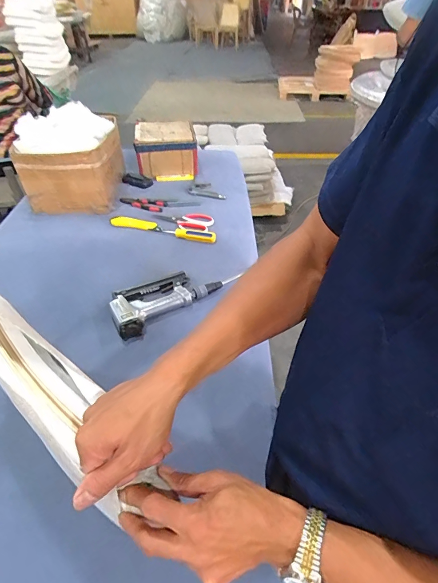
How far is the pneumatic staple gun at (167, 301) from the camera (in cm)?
79.3
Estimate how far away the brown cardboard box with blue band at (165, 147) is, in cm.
127.1
